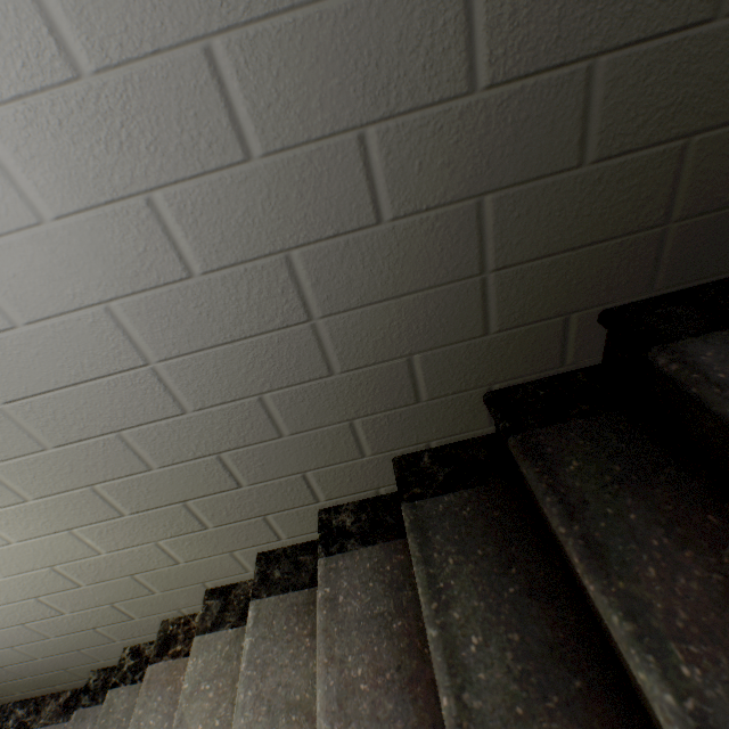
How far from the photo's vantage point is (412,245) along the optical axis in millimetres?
761

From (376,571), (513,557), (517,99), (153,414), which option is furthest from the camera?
(376,571)

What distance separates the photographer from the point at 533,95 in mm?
630

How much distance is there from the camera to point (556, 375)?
101 cm

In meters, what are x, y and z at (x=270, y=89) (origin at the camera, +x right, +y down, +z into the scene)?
(-0.15, -0.45, 0.59)

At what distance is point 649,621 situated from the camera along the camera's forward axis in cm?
56

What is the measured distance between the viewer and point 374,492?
1236 mm

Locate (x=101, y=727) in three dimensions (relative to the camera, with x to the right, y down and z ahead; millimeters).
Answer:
(-1088, 1504, 1511)

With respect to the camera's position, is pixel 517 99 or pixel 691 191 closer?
pixel 517 99

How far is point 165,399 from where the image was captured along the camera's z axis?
926 mm

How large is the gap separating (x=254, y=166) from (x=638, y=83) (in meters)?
0.69

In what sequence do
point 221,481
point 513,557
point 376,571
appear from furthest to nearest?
point 221,481
point 376,571
point 513,557

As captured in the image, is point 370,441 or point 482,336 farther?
point 370,441

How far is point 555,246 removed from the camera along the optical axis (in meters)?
0.79

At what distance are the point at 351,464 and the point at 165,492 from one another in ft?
1.91

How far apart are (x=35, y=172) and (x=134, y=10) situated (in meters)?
0.31

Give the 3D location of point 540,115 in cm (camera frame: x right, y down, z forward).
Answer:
(31, -44, 65)

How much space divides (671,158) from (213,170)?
0.87 metres

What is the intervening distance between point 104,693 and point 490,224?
8.60 feet

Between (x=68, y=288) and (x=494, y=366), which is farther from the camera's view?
(x=494, y=366)

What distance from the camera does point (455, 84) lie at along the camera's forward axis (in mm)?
611

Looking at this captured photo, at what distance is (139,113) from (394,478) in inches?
43.3

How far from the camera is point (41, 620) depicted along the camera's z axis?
1.51 meters
